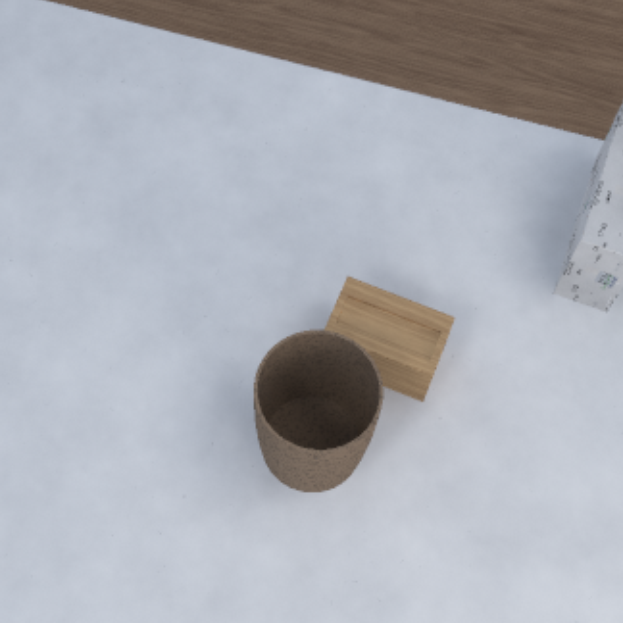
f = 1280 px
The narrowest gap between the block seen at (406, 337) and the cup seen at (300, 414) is 2.2 centimetres.
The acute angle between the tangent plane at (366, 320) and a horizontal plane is 0 deg.
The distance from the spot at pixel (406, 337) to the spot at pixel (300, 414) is 10.9 centimetres.
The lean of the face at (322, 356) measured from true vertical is 2 deg.
